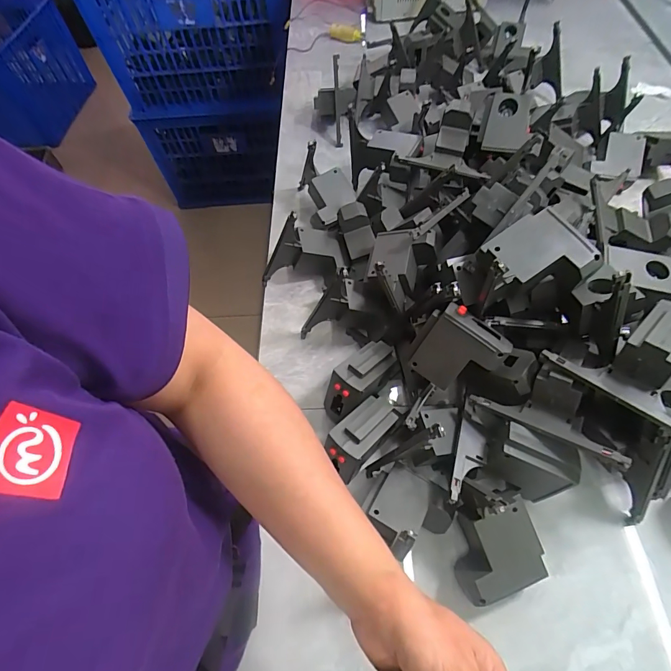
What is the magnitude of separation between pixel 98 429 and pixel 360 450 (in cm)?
27.0

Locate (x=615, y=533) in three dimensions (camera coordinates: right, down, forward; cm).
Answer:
(29.1, 20.6, 41.3)

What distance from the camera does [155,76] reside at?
145.8cm

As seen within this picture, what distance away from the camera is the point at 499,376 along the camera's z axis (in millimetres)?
404

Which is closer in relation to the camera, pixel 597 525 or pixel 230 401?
pixel 230 401

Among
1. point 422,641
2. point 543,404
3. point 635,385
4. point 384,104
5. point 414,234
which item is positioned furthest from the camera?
point 384,104

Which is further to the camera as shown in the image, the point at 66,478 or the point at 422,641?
the point at 422,641

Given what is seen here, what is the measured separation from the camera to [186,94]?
1.531 meters

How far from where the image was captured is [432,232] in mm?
490

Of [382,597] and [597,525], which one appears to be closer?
[382,597]

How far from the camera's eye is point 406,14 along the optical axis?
958 millimetres

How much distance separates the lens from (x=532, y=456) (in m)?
0.372

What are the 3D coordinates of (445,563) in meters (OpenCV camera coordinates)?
(0.113, 0.234, 0.408)

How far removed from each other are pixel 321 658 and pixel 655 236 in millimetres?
631

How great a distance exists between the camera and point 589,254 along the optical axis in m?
0.360

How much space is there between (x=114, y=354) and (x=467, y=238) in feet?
1.476

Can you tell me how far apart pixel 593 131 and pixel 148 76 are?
152.1 cm

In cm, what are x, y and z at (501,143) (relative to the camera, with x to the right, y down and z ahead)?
(22.9, -26.5, 55.0)

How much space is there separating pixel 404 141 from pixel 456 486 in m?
0.497

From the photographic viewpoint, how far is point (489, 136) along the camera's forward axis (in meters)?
0.537

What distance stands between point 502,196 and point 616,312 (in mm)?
166

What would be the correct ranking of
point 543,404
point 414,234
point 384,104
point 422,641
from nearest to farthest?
point 422,641 → point 543,404 → point 414,234 → point 384,104

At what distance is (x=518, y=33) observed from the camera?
0.812 meters
